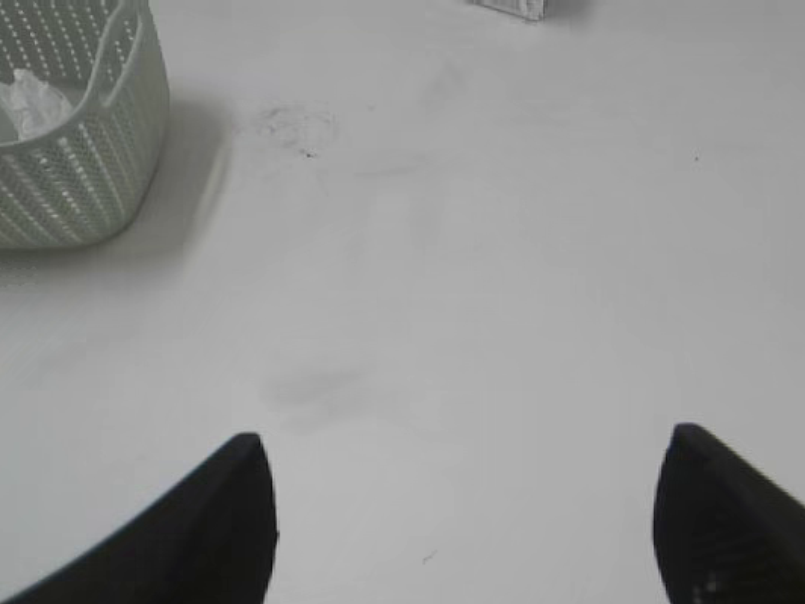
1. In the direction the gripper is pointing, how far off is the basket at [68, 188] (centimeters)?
25.2 cm from the fingertips.
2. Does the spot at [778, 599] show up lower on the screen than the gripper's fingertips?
Yes.
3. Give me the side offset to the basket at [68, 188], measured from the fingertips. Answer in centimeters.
Best guess: 18.3 cm to the left.
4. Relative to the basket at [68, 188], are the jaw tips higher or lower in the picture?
The jaw tips are lower in the picture.
